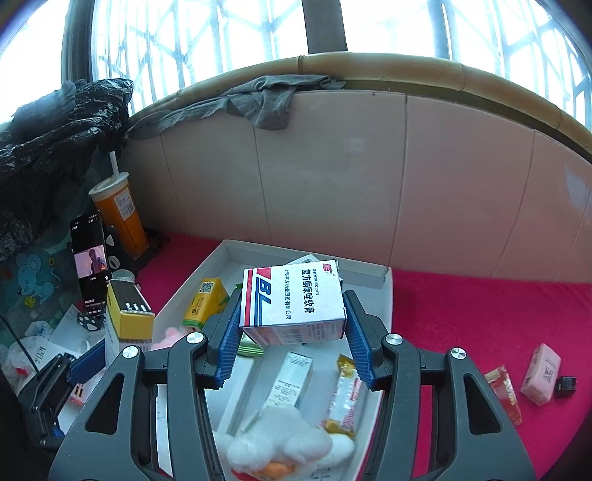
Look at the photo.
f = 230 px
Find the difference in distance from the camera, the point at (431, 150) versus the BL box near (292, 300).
My estimate is 12.2 centimetres.
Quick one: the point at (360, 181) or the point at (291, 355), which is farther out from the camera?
The point at (360, 181), by depth.
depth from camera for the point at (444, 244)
The point at (444, 244) sits about 28.3 centimetres away.
